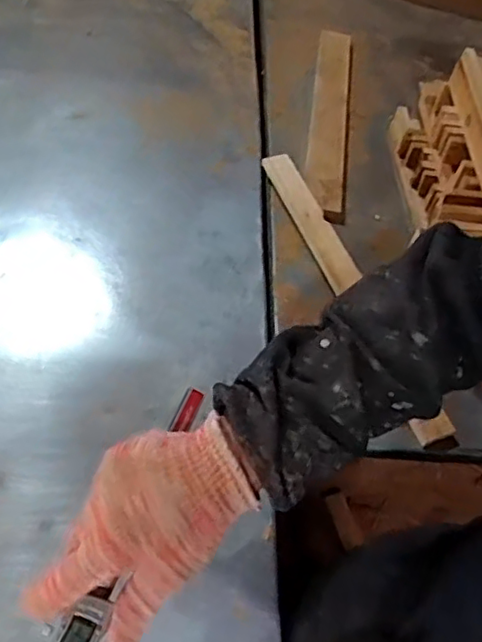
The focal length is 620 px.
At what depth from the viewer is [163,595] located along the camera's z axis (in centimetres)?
41.3

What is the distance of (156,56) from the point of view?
124.6 centimetres

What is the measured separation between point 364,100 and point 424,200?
0.340 m

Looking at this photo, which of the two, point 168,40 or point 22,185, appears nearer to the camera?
point 22,185

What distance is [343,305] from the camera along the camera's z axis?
449 millimetres

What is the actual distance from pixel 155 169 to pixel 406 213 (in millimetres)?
441

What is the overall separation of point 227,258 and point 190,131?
0.288 meters

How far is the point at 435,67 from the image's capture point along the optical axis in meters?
1.336

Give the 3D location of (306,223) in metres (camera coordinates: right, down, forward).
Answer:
(0.108, -0.161, 1.014)

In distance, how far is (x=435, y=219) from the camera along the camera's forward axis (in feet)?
2.773

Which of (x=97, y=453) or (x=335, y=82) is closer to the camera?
(x=97, y=453)

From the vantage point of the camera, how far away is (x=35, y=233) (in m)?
0.956

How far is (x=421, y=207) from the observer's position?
3.449ft

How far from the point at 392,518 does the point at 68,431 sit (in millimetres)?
949

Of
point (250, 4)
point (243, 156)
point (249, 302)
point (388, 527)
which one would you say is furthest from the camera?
point (388, 527)

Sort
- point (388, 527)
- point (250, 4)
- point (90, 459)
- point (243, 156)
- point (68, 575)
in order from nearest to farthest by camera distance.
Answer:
1. point (68, 575)
2. point (90, 459)
3. point (243, 156)
4. point (250, 4)
5. point (388, 527)

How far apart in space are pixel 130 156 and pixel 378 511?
3.220ft

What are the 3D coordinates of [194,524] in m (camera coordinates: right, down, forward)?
(-0.030, 0.128, 0.406)

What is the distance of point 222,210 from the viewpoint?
3.298ft

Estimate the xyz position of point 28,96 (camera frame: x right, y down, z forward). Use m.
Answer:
(-0.407, -0.429, 1.148)

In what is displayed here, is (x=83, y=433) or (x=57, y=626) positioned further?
(x=83, y=433)

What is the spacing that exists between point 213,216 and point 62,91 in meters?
0.428

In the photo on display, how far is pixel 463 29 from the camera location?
59.72 inches
